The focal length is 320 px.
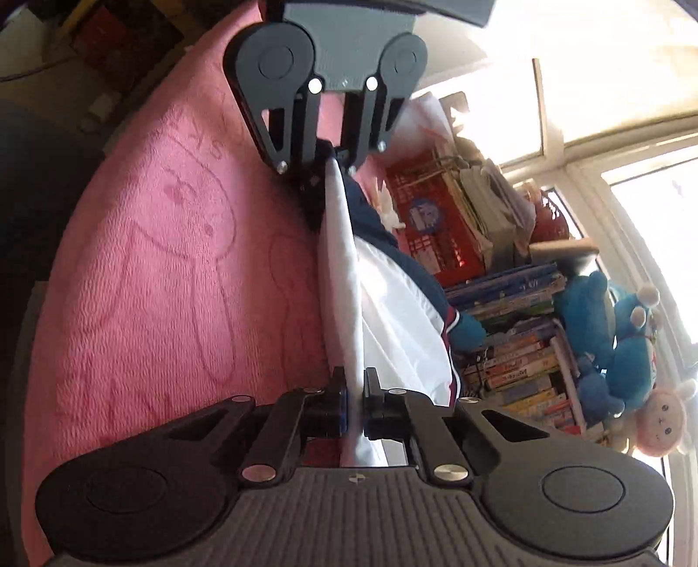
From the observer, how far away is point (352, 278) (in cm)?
13.5

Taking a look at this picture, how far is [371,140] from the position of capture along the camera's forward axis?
0.670ft

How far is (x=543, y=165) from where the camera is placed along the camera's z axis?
2.776 feet

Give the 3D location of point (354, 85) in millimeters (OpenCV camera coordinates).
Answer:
(-1, -126, 161)

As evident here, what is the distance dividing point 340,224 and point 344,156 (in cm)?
7.6

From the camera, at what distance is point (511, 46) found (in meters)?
0.511

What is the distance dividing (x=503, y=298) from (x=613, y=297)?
0.297 m

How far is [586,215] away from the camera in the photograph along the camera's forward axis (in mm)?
755

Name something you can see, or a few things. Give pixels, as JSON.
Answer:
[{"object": "bright window", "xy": [646, 210]}]

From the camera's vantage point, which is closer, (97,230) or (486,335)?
(97,230)

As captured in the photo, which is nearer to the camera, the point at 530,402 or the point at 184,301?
the point at 184,301

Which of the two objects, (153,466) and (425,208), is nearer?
(153,466)

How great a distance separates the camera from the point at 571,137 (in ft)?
2.540

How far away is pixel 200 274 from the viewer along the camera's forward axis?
108 mm

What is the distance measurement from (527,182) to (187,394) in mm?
752

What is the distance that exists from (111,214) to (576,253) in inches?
27.88

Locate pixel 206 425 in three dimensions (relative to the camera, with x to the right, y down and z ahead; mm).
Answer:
(-40, 33, 76)

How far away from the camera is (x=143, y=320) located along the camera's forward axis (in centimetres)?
7.9
